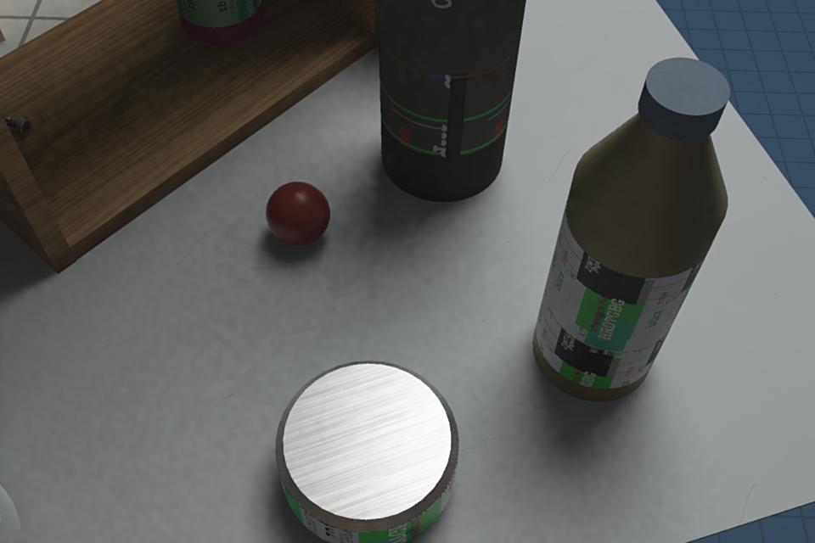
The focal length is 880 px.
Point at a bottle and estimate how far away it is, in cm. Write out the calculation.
Location: (634, 236)
Endpoints: (568, 195), (703, 260)
Apparent size = √((703 - 568)² + (260 - 195)²) = 150 px
Real size ≈ 6.1 cm
Distance from the camera = focal length × real size / apparent size = 880 × 6.1 / 150 = 35.8 cm
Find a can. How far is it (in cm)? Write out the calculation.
Location: (368, 453)
Endpoints: (276, 451), (458, 451)
Apparent size = 458 - 276 = 182 px
Real size ≈ 8.3 cm
Distance from the camera = focal length × real size / apparent size = 880 × 8.3 / 182 = 40.1 cm
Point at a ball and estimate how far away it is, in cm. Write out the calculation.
Location: (297, 213)
Endpoints: (297, 181), (297, 245)
Apparent size = 245 - 181 = 64 px
Real size ≈ 3.5 cm
Distance from the camera = focal length × real size / apparent size = 880 × 3.5 / 64 = 48.1 cm
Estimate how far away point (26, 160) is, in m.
0.527
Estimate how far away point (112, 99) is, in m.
0.558
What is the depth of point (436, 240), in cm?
51.2
